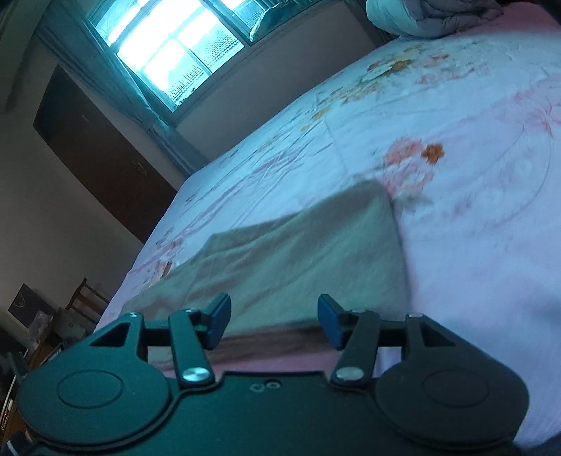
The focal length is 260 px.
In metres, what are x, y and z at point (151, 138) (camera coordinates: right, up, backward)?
(-0.929, 0.747, -1.686)

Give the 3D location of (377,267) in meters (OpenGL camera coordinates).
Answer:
(0.079, -0.023, -0.196)

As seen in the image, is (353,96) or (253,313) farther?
(353,96)

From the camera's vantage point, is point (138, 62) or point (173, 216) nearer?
point (173, 216)

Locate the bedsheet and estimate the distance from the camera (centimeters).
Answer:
[473, 210], 17.1 centimeters

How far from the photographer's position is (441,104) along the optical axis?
0.972 ft

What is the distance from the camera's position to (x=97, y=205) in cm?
225.6

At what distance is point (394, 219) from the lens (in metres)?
0.228

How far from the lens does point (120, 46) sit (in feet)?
4.556

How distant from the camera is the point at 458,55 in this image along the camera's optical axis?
14.44 inches

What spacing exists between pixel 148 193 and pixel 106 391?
94.81 inches

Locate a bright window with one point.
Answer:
(168, 39)

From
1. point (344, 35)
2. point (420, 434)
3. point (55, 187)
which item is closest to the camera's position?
point (420, 434)

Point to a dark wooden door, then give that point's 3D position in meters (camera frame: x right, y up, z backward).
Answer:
(101,158), at (-1.609, 0.745, -1.922)

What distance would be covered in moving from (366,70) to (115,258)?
256.5 centimetres

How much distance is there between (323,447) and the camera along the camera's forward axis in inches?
1.43

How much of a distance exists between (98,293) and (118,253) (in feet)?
1.613

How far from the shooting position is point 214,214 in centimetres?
64.7

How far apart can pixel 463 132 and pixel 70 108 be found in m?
2.728

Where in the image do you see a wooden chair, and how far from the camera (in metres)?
[85,301], 1.754 metres

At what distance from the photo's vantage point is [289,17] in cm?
127.0
